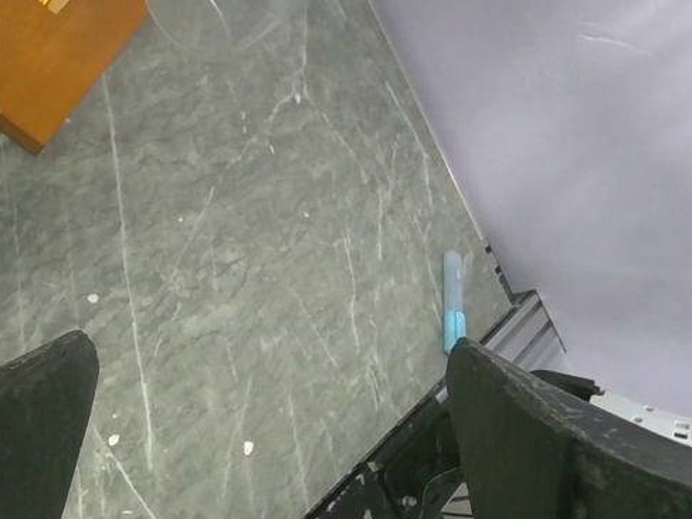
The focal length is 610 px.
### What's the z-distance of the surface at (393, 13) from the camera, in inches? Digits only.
30.9

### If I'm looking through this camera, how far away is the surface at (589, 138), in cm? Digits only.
70.2

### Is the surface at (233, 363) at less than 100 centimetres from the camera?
yes

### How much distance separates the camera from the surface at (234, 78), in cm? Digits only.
54.7

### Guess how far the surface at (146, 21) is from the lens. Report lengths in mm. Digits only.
496

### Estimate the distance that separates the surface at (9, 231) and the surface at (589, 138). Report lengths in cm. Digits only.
59.5

